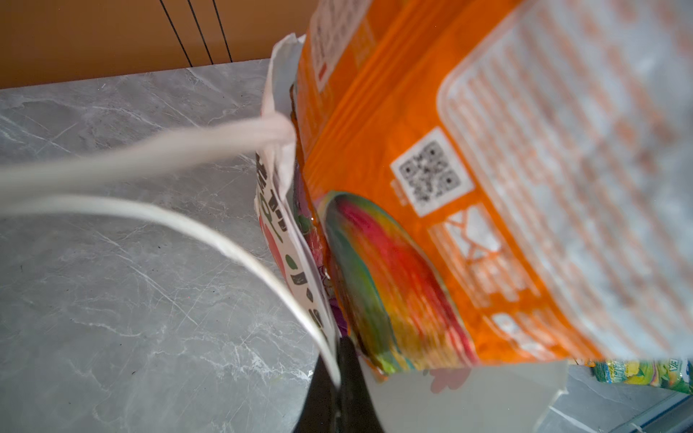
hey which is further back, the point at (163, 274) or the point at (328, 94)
the point at (163, 274)
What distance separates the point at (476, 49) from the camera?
44 millimeters
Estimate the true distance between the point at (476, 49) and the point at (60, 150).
549 millimeters
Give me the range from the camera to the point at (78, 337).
294 millimeters
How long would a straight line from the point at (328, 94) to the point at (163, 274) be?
367 millimeters
